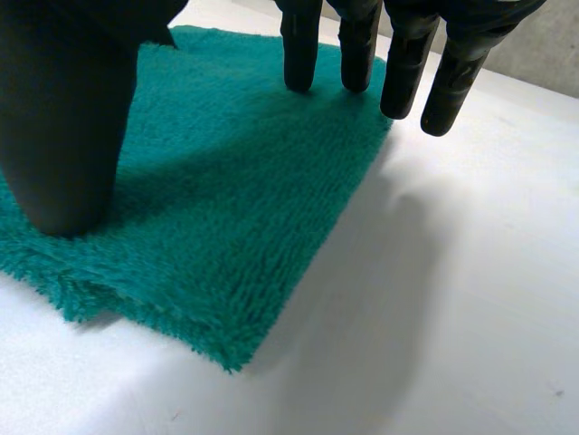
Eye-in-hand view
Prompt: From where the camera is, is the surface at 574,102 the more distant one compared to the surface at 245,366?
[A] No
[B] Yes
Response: [B]

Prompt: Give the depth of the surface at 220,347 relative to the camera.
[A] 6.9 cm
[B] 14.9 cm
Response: [B]

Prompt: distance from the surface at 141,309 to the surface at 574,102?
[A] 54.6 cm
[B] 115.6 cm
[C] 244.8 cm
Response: [A]

